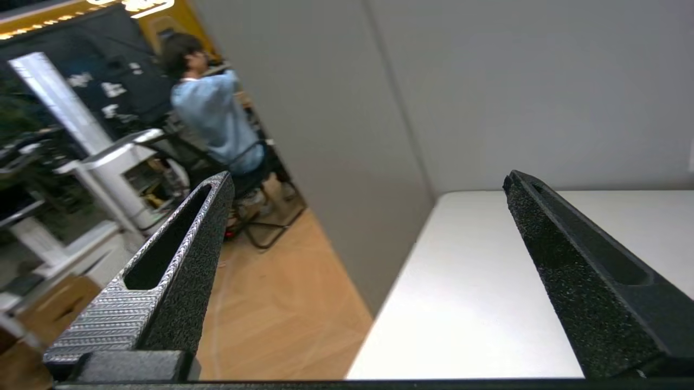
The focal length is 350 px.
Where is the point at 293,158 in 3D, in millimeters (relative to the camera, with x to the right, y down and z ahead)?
(-132, -87, 915)

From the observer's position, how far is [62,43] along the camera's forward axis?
2940mm

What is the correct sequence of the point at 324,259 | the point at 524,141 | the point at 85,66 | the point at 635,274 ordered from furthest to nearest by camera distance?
1. the point at 85,66
2. the point at 324,259
3. the point at 524,141
4. the point at 635,274

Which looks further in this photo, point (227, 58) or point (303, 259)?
point (303, 259)

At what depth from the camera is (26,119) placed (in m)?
2.858

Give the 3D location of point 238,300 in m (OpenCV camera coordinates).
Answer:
(-0.684, 0.710, 2.280)

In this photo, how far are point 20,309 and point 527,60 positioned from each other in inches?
113.32

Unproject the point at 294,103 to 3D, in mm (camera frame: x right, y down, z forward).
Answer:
(-110, -200, 783)

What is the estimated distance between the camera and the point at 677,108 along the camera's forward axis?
1.522 ft

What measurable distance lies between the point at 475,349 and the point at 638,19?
1.497 feet

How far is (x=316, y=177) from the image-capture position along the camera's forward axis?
0.923 m

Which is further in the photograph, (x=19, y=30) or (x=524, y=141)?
(x=19, y=30)

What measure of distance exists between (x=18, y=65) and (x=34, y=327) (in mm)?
2065

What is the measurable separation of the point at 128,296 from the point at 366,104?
65.8cm

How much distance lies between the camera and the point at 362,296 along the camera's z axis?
124.1cm

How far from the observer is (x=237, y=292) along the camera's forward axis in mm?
2360

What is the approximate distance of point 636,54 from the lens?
17.66 inches

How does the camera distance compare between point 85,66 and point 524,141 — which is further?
point 85,66

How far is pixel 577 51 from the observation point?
0.476 m

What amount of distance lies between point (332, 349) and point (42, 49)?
3.331 meters

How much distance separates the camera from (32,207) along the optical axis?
2.356 meters

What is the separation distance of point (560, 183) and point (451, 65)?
28.4cm

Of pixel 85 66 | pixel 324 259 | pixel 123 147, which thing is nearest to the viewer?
pixel 324 259
